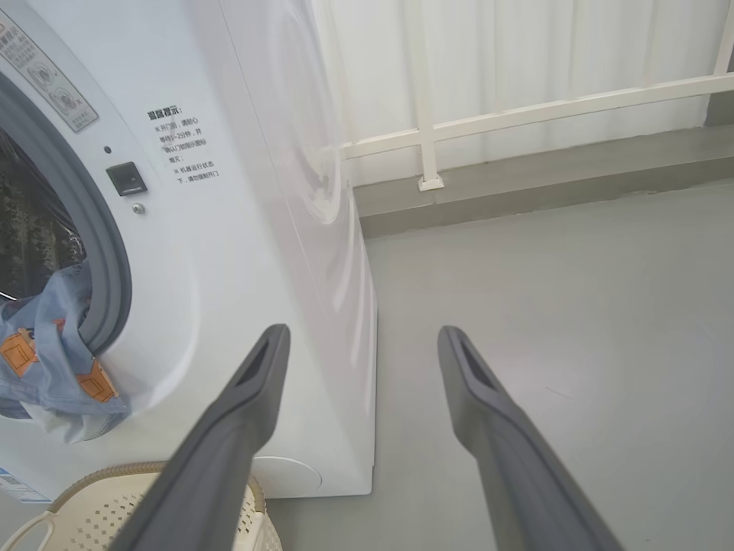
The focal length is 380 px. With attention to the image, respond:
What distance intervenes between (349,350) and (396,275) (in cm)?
52.2

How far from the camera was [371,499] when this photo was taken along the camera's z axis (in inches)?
19.57

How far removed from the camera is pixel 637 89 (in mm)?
1086

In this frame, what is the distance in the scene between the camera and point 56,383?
1.107 feet

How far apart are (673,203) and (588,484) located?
858 mm

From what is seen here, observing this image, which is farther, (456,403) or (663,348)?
(663,348)

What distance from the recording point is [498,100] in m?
1.127

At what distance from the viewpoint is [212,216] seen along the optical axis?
267 millimetres

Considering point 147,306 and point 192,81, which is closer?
point 192,81

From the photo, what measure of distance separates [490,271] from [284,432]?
2.175ft

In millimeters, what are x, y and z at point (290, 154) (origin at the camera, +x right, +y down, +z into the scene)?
(-70, -110, 349)

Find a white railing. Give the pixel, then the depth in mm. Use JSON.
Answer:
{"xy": [552, 107], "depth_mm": 1113}

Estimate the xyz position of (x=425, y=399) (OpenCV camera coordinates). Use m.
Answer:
(0.099, 0.211, 0.625)

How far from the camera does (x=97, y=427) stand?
373 millimetres

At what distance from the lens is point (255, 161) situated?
0.269 metres

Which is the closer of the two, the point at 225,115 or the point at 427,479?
the point at 225,115

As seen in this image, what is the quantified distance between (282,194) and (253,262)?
6.2 cm

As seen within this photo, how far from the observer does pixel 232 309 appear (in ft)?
1.021
